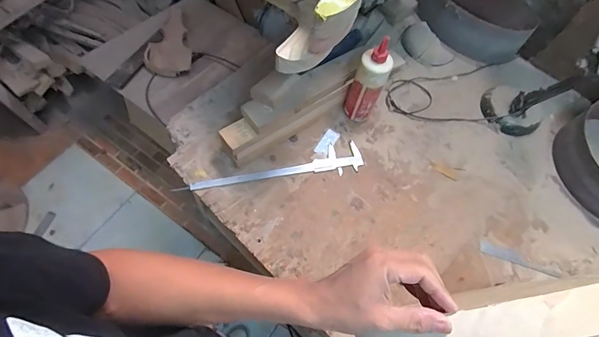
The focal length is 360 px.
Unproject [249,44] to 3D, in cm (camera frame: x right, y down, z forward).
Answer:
(-20.1, -49.6, 142.5)

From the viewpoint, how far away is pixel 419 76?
95.3 centimetres

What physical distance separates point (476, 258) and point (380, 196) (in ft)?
0.74

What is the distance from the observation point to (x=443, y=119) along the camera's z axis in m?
0.90

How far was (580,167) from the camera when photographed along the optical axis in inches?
32.00

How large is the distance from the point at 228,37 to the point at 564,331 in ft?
4.92

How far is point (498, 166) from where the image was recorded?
2.805 feet

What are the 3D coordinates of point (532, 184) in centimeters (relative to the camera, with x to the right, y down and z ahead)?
(53.4, 3.7, 84.2)

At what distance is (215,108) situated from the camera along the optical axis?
0.87m

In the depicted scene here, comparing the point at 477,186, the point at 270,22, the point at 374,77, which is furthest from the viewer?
the point at 477,186

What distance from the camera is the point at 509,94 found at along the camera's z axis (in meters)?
0.90

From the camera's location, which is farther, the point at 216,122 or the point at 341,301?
the point at 216,122

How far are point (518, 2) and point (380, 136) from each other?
1.909ft

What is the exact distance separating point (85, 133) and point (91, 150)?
0.08 meters

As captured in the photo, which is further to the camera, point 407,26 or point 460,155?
point 407,26

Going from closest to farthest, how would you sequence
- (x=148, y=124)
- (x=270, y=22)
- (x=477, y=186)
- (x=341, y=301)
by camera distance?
1. (x=341, y=301)
2. (x=270, y=22)
3. (x=477, y=186)
4. (x=148, y=124)

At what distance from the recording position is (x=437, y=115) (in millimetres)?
905

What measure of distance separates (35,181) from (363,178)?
138.8 cm

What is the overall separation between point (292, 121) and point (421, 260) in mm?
500

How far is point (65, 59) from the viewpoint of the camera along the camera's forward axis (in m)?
1.36

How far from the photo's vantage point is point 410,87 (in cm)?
94.2

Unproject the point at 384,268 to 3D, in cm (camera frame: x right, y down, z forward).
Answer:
(8.1, 9.6, 34.6)

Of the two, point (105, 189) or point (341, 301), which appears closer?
point (341, 301)
